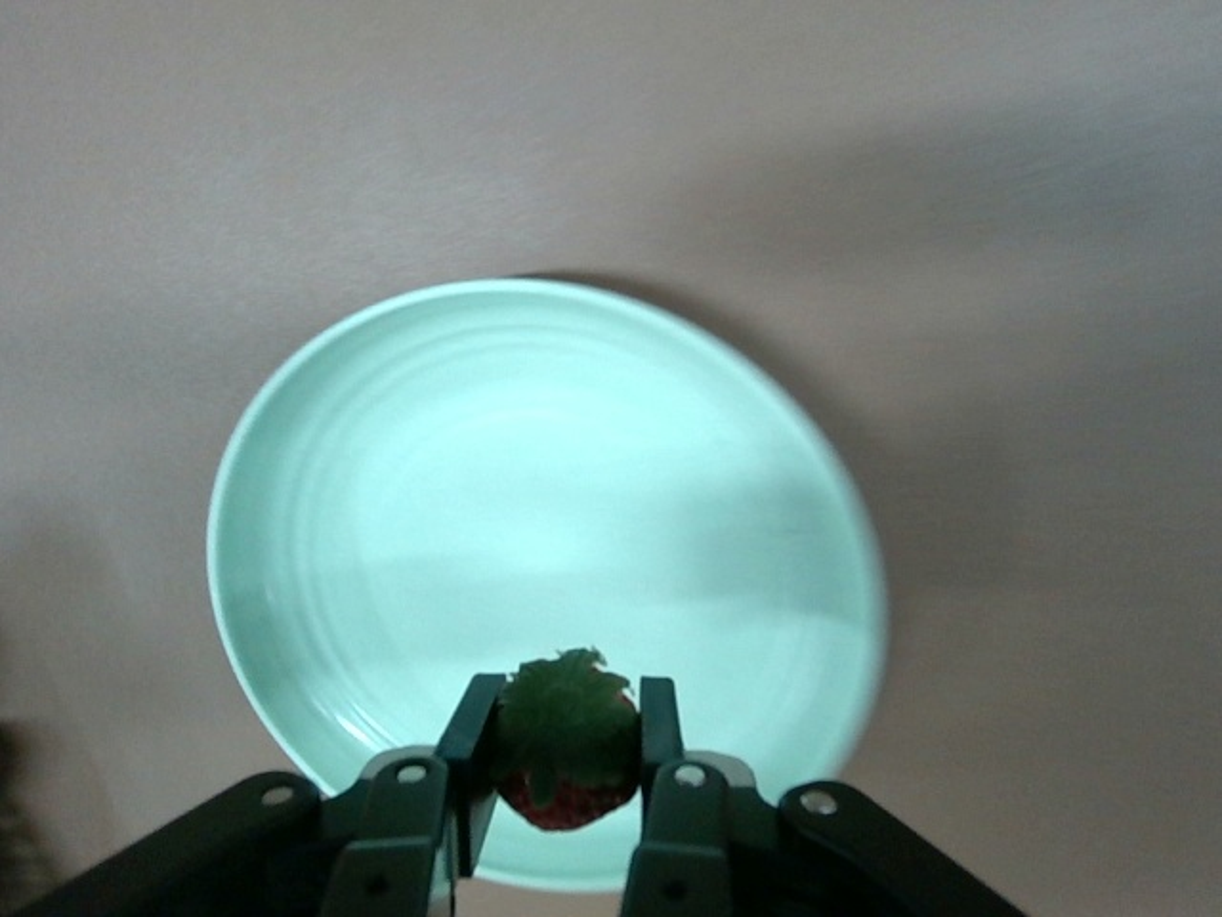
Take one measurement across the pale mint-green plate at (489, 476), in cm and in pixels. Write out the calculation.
Physical size ≈ 19.0 cm
Edges: (209, 532), (873, 543)
Size in the image = √((873 − 209)² + (543 − 532)²) = 664 px
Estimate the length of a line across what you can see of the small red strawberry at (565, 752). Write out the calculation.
Physical size ≈ 3.3 cm
Edges: (565, 652), (565, 830)
Size in the image = 830 − 652 = 178 px
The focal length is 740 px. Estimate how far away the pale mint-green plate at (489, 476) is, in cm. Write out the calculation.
Distance from the camera = focal length × physical size ÷ size in the image = 740 × 19.0 ÷ 664 = 21.2 cm
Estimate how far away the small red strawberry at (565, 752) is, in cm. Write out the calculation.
Distance from the camera = focal length × physical size ÷ size in the image = 740 × 3.3 ÷ 178 = 13.7 cm
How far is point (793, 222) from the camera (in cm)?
19.5
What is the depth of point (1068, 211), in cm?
18.6
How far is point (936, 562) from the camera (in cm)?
22.0
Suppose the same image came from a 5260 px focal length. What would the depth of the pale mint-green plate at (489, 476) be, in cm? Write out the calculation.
Distance from the camera = focal length × physical size ÷ size in the image = 5260 × 19.0 ÷ 664 = 150.5 cm
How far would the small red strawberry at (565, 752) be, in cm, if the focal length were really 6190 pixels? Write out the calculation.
Distance from the camera = focal length × physical size ÷ size in the image = 6190 × 3.3 ÷ 178 = 114.8 cm
